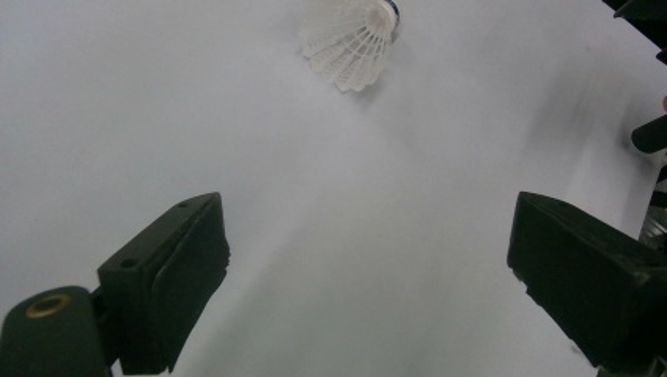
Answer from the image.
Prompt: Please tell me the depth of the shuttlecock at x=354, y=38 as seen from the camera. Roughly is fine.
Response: roughly 26 cm

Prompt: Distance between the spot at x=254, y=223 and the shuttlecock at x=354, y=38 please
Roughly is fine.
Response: roughly 16 cm

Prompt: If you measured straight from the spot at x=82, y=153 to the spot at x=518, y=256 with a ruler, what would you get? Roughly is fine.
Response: roughly 21 cm

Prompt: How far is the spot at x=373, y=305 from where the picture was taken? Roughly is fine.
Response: roughly 19 cm

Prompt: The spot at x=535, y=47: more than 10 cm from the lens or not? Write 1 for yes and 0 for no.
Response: 1

